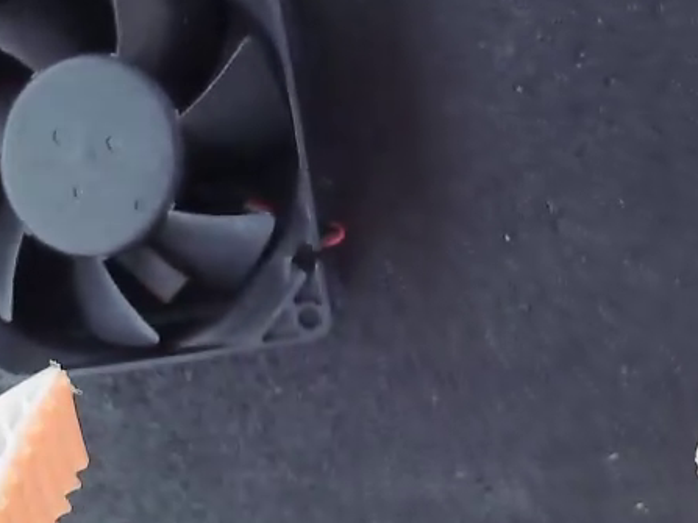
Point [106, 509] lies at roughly 23 centimeters from the camera.
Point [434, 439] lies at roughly 22 centimeters from the camera.
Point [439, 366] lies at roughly 21 centimeters from the camera.
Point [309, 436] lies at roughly 22 centimeters from the camera.
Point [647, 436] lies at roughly 21 centimeters from the camera.
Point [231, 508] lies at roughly 22 centimeters from the camera.
